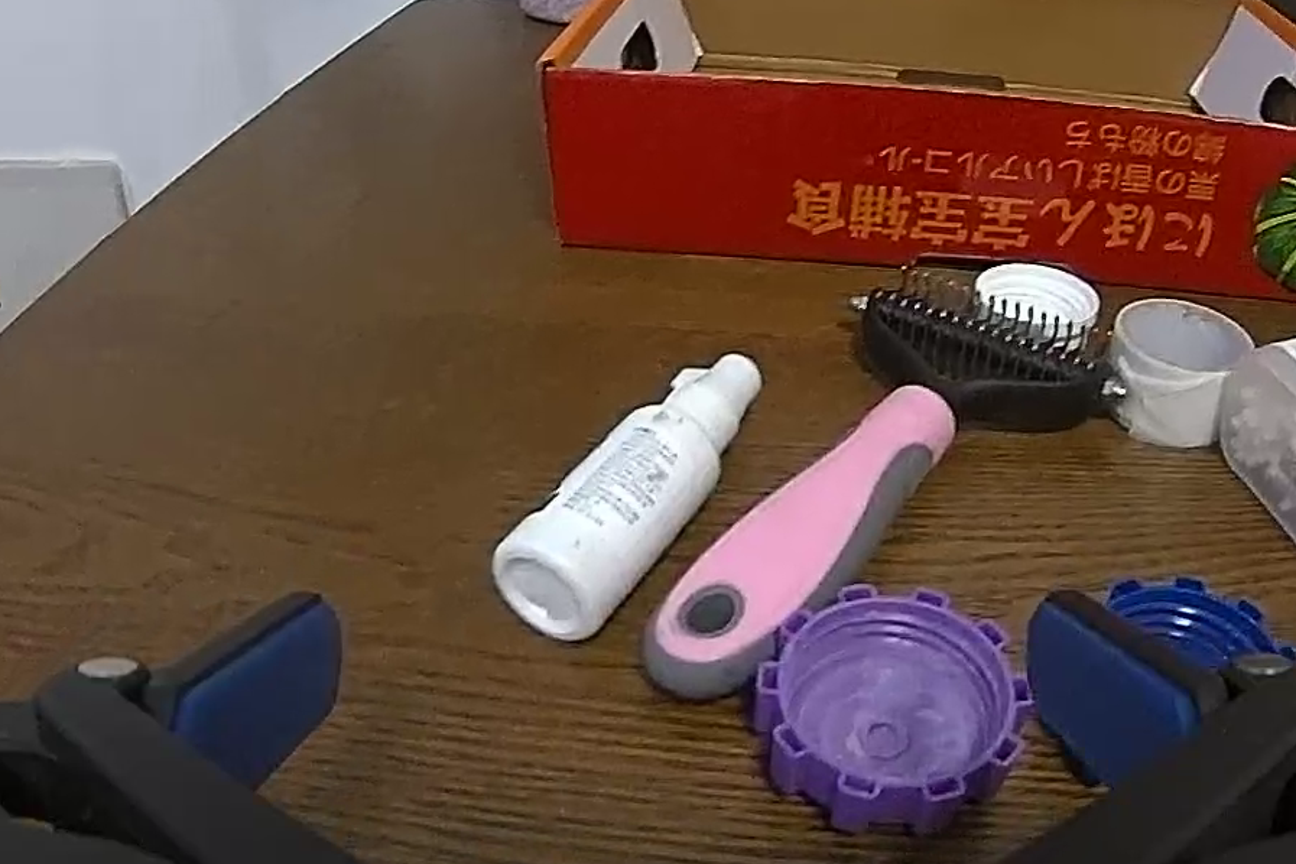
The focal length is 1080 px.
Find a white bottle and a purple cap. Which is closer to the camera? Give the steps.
White bottle: at (619, 500), depth ≈ 23.6 cm
Purple cap: at (889, 710), depth ≈ 20.0 cm
Compare the depths: 20.0 < 23.6
Closer to the camera: purple cap
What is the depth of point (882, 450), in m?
0.259
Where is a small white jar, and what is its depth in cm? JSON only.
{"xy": [1178, 367], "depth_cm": 28.5}
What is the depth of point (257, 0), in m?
0.804
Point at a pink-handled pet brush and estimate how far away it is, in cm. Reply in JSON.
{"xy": [809, 513], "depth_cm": 24.1}
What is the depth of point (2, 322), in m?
1.023
